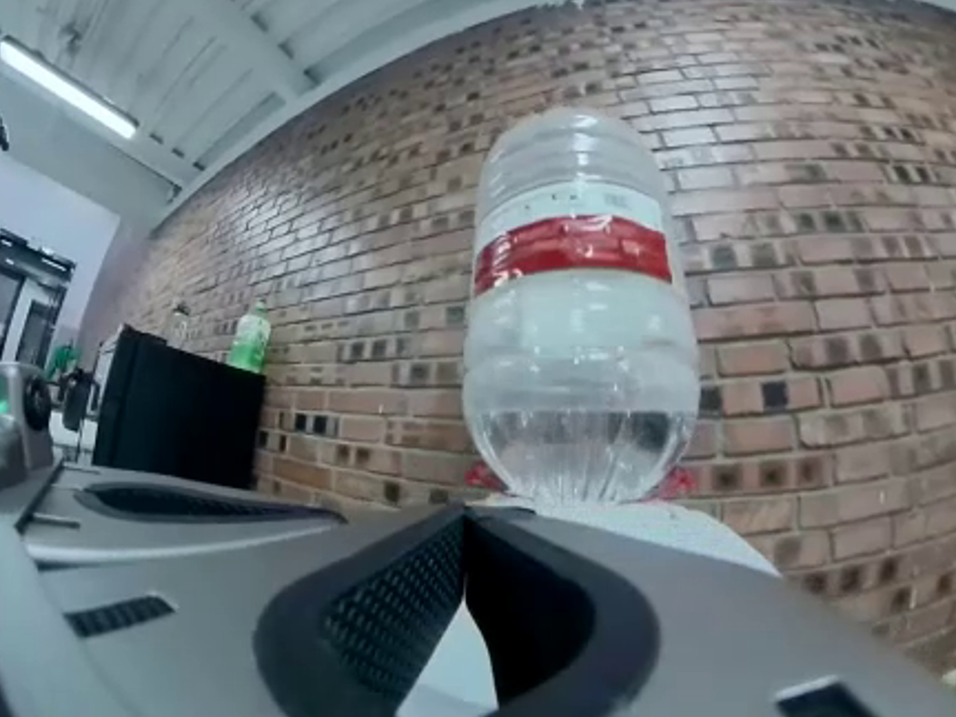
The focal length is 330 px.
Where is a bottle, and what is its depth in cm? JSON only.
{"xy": [580, 347], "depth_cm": 25.1}
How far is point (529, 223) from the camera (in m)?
0.30
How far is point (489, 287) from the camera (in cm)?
31.7
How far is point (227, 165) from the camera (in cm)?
180.9
